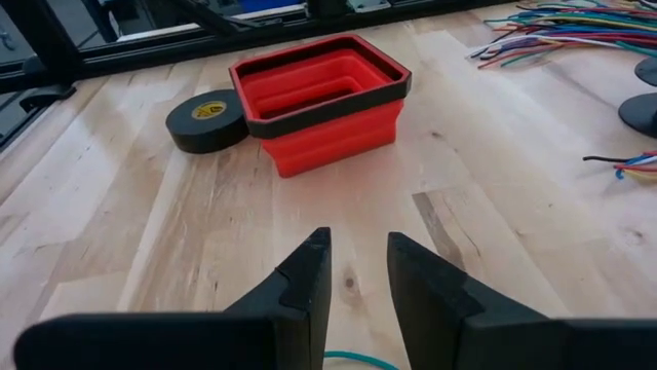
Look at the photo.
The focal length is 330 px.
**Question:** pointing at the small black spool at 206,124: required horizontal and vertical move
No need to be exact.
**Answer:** 113 millimeters to the left; 7 millimeters up

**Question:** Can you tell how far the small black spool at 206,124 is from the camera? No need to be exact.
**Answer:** 275 millimeters

